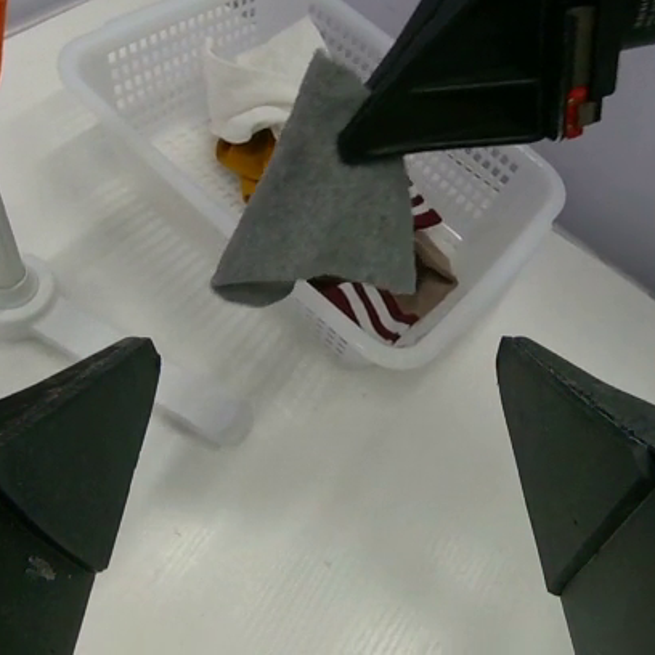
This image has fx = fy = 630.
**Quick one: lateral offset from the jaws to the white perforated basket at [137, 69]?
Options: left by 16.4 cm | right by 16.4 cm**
left by 16.4 cm

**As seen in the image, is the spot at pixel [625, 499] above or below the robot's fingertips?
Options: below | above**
below

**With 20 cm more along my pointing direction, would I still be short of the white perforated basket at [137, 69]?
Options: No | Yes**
Yes

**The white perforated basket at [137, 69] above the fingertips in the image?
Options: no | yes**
yes

